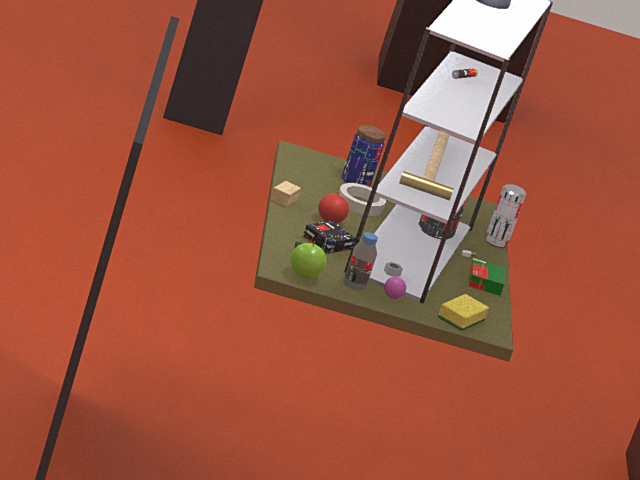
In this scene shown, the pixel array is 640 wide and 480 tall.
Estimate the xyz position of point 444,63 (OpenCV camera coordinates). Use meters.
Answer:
(0.264, -0.374, 5.407)

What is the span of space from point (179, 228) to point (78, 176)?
342mm

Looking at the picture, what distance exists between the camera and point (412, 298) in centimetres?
521.0

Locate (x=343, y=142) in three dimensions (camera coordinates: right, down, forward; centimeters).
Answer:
(7.3, -30.4, 796.1)

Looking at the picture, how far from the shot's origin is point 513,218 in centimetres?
554.5

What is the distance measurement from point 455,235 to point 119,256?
1488 millimetres

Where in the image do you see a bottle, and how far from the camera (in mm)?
(361,263), 5141 mm

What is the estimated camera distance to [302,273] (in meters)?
5.124

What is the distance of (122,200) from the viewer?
503.0cm

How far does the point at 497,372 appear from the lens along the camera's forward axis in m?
6.826

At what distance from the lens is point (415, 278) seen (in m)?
5.282

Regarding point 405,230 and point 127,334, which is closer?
point 405,230

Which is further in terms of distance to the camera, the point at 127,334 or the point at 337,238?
the point at 127,334

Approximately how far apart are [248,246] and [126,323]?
0.714 meters

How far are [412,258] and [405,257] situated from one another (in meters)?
0.016

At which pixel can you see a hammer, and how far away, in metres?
[430, 172], 5.262 metres

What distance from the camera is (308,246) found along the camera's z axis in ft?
16.821

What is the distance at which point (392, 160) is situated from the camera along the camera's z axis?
312.90 inches

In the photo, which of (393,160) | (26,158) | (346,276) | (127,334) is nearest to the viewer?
(346,276)
